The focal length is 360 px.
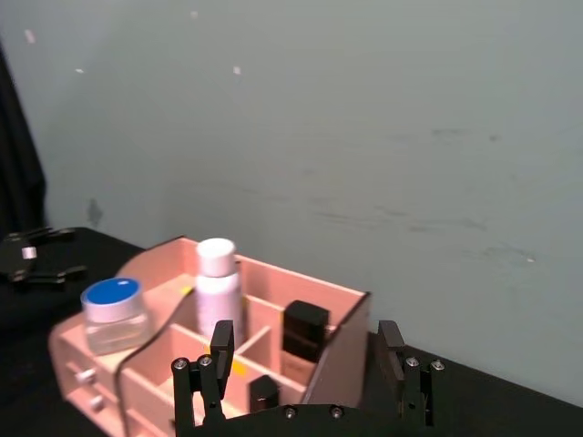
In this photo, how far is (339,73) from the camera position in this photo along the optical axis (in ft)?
1.484

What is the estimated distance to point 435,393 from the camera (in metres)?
0.122

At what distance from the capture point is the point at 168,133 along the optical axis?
66.0 cm

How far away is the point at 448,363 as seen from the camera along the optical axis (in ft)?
1.500

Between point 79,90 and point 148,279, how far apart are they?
0.552 meters

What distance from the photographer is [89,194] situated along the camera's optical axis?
0.874m

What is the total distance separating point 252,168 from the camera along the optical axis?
1.883ft

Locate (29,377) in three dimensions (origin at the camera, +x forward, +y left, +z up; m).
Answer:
(0.432, 0.316, -0.193)

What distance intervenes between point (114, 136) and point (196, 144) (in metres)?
0.247

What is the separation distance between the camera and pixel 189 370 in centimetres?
13.4

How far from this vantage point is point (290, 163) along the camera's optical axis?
1.746 feet

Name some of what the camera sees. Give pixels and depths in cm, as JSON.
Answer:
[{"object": "box", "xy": [339, 350], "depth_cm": 31.2}]

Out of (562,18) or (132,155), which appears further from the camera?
(132,155)

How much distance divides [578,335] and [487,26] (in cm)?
34.3

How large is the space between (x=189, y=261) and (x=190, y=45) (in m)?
0.347

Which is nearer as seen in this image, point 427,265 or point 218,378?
point 218,378

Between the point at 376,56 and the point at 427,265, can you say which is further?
the point at 427,265

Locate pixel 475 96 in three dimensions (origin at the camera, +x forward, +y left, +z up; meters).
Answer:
(0.378, -0.199, 0.130)
